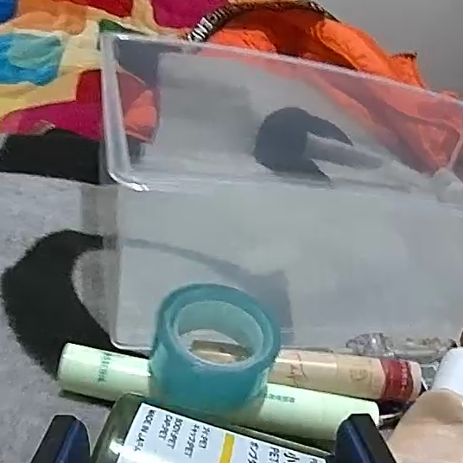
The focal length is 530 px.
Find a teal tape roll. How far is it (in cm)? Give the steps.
Position in the image: (193, 383)
Endpoints: (155, 341), (274, 357)
Apparent span = √((274 − 155)² + (357 − 341)²) = 120 px
Actual span ≈ 3.5 cm
Depth = focal length × actual span ÷ apparent span = 530 × 3.5 ÷ 120 = 15.5 cm
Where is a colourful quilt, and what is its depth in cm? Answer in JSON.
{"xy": [20, 63], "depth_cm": 59.7}
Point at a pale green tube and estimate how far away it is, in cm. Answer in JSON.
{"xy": [101, 375], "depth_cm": 16.4}
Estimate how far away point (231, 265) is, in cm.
17.3
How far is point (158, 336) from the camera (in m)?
0.156
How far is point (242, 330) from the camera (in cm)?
17.3
